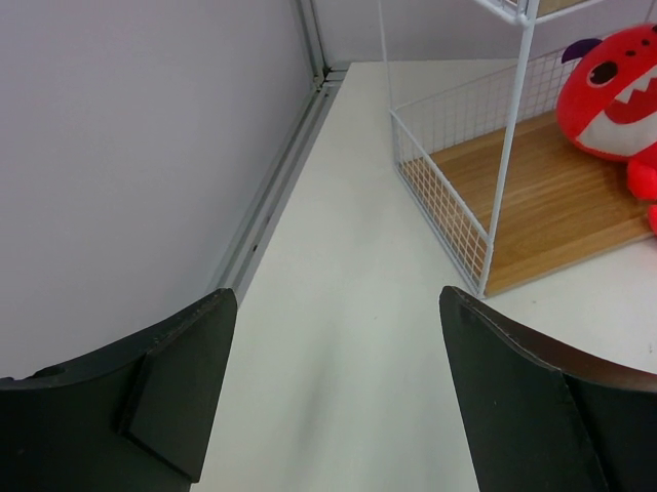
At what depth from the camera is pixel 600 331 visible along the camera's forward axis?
320 millimetres

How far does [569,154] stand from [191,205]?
0.405m

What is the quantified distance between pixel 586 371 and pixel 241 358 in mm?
333

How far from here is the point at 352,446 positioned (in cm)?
30.4

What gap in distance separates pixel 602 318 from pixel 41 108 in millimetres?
446

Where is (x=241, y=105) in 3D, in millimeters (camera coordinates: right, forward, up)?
(-112, 488, 173)

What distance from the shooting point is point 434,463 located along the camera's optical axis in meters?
0.286

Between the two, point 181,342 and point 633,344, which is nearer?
point 181,342

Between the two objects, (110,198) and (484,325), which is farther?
(110,198)

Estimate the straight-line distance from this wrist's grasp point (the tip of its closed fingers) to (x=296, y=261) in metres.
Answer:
0.277

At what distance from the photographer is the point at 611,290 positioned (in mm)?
339

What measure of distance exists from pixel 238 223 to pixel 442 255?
257 mm

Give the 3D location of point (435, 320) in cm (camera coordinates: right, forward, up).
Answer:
(9.0, 35.3, -6.5)

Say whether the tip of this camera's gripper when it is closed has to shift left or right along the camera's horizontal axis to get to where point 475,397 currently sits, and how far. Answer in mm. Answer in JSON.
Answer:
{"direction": "right", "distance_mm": 38}

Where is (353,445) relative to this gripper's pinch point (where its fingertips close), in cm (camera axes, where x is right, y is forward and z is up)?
(1.4, 15.5, -13.3)

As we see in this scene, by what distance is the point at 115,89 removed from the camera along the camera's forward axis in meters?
0.315

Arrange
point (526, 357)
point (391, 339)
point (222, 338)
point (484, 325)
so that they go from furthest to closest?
1. point (391, 339)
2. point (222, 338)
3. point (484, 325)
4. point (526, 357)

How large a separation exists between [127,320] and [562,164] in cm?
45.4

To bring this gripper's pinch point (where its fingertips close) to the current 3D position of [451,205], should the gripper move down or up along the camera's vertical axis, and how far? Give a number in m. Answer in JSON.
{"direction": "up", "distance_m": 0.056}

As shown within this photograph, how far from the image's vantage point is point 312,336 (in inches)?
14.45

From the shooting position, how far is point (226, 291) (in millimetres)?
141

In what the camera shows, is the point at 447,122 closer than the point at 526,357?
No

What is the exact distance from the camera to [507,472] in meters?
0.089

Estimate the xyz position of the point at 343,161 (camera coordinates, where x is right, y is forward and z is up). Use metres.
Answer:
(0.012, 0.507, 0.108)

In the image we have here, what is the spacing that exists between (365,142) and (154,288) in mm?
310

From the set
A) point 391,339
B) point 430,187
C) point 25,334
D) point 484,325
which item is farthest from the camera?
point 430,187

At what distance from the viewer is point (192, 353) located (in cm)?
10.8
